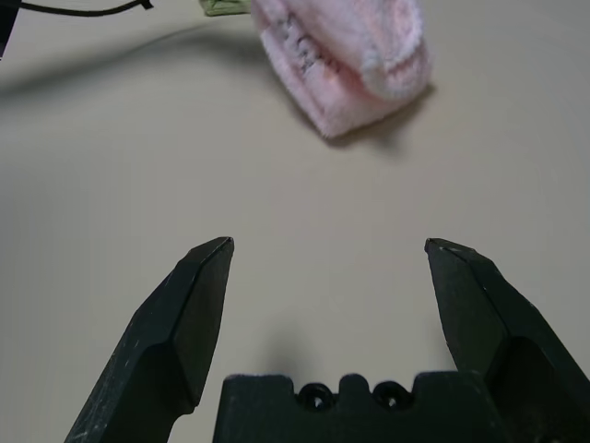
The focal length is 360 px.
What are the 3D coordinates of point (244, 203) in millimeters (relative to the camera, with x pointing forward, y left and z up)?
(218, 28, 11)

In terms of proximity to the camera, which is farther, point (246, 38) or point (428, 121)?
point (246, 38)

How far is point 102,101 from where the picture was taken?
0.305 m

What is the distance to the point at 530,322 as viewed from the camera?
0.255 ft

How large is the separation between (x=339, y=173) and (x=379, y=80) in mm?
63

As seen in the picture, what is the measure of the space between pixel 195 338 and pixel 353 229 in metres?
0.129

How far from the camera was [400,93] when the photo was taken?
0.810 ft

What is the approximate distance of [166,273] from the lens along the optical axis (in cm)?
18.4

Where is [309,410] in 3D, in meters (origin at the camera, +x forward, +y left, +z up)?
(0.057, -0.003, -0.030)

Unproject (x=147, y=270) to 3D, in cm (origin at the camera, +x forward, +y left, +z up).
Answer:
(18.5, 7.3, -2.5)

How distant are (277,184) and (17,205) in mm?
160

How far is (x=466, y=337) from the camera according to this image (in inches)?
3.66

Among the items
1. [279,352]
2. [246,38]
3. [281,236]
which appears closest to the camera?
[279,352]

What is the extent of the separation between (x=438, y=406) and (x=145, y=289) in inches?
6.07

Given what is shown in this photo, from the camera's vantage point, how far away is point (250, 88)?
0.316 m

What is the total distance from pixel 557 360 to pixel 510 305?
0.053ft

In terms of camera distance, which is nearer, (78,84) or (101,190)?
(101,190)

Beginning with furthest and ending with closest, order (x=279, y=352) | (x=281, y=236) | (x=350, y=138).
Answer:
(x=350, y=138) → (x=281, y=236) → (x=279, y=352)

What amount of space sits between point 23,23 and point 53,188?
0.353 meters

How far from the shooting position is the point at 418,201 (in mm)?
218

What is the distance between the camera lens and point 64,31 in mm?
421

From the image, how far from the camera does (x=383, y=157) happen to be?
0.246 meters

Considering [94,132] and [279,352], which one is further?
[94,132]
